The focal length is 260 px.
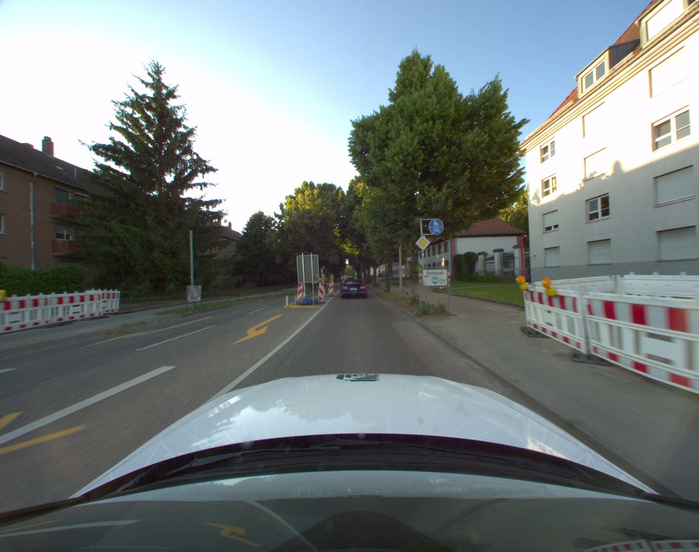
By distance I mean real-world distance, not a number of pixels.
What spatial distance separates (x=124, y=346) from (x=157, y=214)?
58.1ft

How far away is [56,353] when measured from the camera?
5819mm

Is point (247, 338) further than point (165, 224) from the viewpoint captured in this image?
No

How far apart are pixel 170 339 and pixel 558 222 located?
2421 centimetres

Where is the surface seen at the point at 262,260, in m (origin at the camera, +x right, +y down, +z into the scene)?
(-15.05, -2.19, 42.66)

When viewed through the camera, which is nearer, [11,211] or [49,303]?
[49,303]

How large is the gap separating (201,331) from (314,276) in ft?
27.7

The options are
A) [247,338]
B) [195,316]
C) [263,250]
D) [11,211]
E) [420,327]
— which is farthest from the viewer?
[263,250]

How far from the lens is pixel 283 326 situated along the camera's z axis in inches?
325

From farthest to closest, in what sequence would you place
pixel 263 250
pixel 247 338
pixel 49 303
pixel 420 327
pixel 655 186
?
pixel 263 250 > pixel 655 186 > pixel 49 303 > pixel 420 327 > pixel 247 338

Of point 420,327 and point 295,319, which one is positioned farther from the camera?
point 295,319

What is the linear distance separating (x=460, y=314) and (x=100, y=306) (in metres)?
14.5

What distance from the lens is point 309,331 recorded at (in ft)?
24.6

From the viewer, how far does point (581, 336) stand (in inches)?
167

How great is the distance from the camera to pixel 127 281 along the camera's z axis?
19229mm

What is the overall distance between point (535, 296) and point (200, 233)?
24.9 metres

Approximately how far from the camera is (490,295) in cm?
1360

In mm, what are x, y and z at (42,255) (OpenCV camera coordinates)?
(-22126, -1348, 18544)

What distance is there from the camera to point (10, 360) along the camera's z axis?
528 centimetres

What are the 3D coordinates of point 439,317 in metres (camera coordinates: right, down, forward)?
(2.90, 1.44, 8.86)

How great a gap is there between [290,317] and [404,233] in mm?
5744

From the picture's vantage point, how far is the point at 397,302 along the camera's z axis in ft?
46.9

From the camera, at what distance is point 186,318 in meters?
10.9
